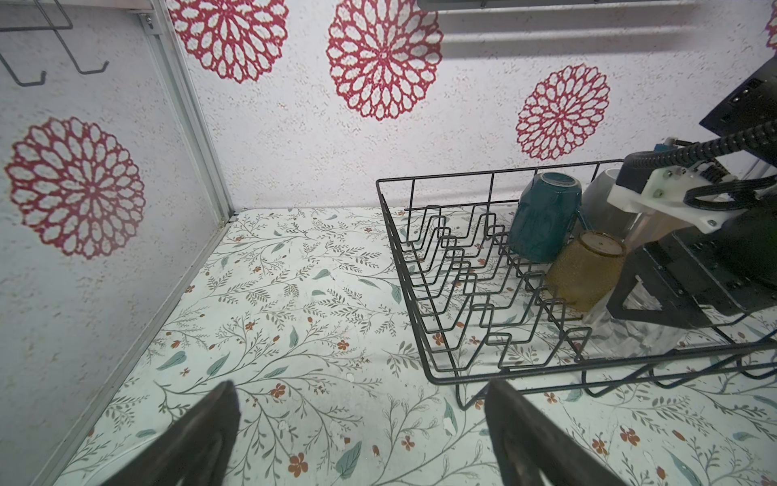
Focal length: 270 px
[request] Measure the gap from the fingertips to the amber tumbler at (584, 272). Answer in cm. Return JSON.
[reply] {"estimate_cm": 35.9}
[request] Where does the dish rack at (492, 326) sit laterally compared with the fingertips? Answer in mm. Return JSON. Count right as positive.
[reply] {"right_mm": 160}
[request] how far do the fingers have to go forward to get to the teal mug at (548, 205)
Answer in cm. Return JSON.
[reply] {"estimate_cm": 29.6}
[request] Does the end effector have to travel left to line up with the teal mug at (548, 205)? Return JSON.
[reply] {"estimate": false}
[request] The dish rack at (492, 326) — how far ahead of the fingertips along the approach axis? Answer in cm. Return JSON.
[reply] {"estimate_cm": 20.6}
